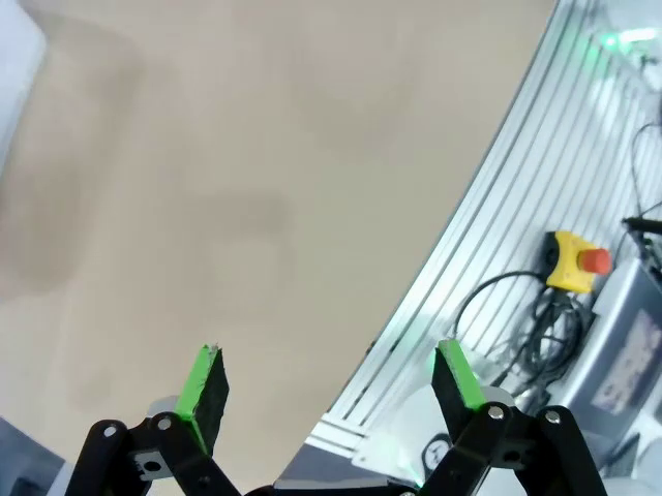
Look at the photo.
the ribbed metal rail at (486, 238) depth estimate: 49.4 cm.
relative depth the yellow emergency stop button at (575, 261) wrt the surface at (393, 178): 15.4 cm.
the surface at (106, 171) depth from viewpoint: 26.2 cm.
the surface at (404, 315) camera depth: 49.6 cm.
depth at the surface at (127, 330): 28.9 cm.
